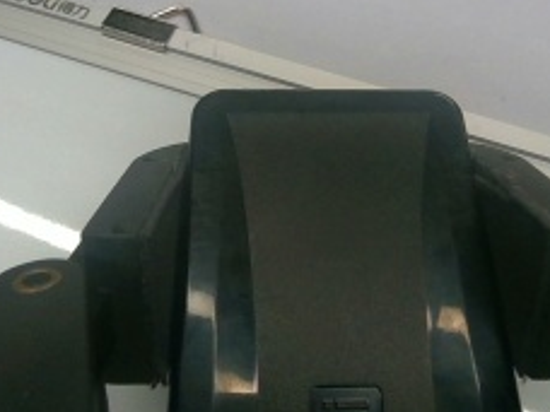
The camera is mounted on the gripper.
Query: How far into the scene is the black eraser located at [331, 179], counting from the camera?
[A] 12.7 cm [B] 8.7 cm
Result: B
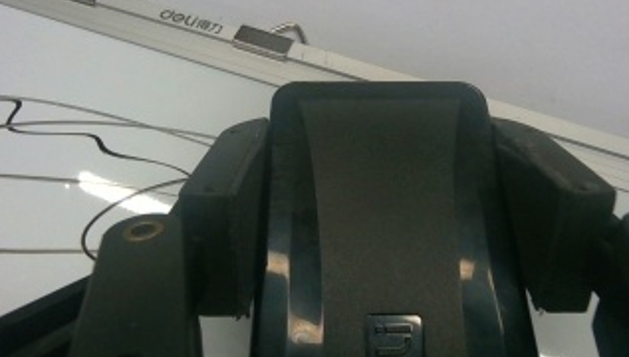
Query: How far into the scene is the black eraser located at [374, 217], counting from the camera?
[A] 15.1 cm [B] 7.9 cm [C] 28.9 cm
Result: B
